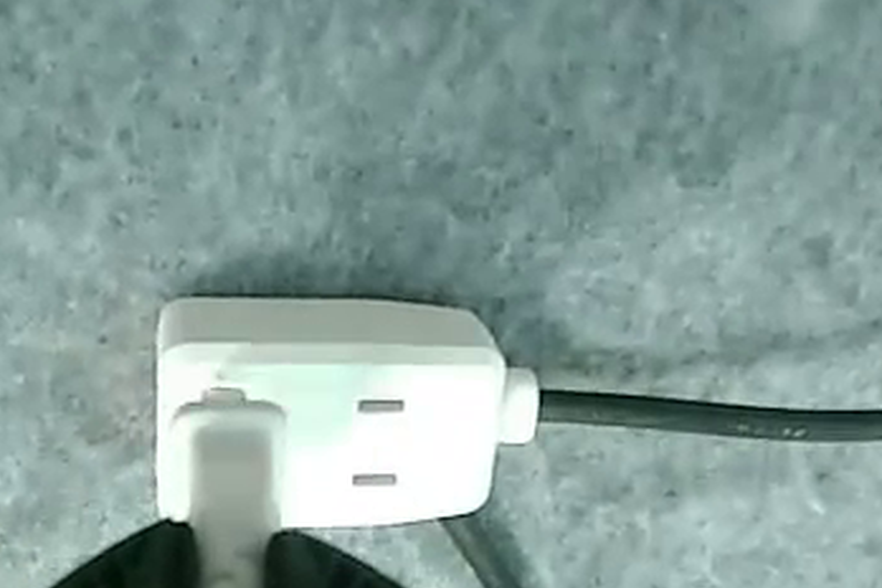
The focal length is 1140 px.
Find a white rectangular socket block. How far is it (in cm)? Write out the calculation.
Location: (401, 399)
Endpoints: (347, 300), (347, 525)
Size in pixels = 525 − 300 = 225 px
Real size ≈ 3.3 cm
Distance from the camera = focal length × real size / size in pixels = 1140 × 3.3 / 225 = 16.7 cm
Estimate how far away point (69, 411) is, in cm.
17.2
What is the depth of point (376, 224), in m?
0.167
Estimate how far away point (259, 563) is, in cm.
12.2
